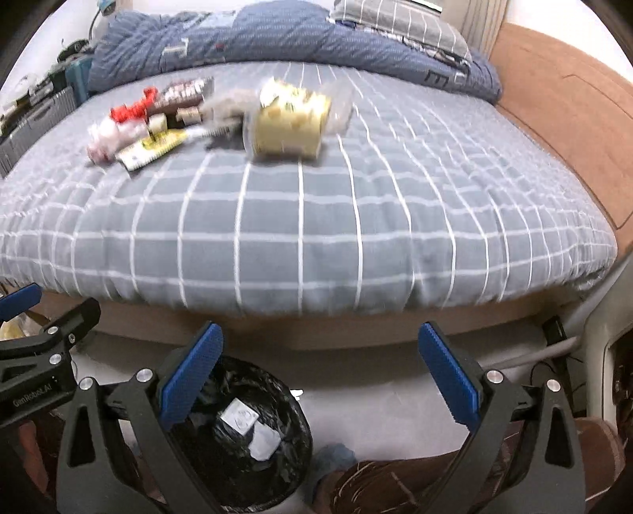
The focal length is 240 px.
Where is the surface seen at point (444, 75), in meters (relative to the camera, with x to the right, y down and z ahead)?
(0.536, -0.798, 0.744)

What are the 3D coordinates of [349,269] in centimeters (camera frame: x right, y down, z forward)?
(2.2, 0.9, 19.3)

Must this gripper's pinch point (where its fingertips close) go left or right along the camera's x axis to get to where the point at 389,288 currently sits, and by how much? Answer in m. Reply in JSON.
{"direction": "right", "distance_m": 0.056}

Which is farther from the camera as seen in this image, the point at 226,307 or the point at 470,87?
the point at 470,87

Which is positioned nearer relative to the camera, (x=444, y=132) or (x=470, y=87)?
(x=444, y=132)

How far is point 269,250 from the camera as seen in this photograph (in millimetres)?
183

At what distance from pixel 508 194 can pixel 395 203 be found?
0.681 feet

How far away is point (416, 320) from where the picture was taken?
317 millimetres

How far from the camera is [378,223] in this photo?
20.3 cm

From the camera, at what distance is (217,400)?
0.449 metres

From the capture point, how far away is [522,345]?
0.675m

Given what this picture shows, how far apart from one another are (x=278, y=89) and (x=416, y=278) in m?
0.210

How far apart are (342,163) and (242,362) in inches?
12.73

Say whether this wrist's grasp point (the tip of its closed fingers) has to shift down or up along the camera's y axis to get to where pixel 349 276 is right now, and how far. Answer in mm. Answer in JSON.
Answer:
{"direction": "up", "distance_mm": 21}

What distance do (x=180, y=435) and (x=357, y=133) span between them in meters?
0.599

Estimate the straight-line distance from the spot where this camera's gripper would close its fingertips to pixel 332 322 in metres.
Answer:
0.160

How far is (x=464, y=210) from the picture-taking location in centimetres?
23.1

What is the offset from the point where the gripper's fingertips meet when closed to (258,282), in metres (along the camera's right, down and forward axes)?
(-0.050, -0.017, 0.053)

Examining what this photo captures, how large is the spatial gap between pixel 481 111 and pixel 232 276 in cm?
108.0

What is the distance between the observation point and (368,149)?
10.69 inches

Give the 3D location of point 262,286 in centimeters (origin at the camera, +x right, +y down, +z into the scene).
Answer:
(-4.6, 2.2, 18.4)

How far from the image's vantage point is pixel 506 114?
80.6 centimetres

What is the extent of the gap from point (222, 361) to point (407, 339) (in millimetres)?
313

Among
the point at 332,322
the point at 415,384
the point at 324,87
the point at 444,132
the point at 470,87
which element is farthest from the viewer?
the point at 470,87

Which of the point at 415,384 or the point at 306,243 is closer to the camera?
the point at 306,243

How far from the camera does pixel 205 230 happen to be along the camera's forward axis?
176 millimetres

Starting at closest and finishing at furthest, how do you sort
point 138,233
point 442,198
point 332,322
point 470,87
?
point 138,233, point 442,198, point 332,322, point 470,87
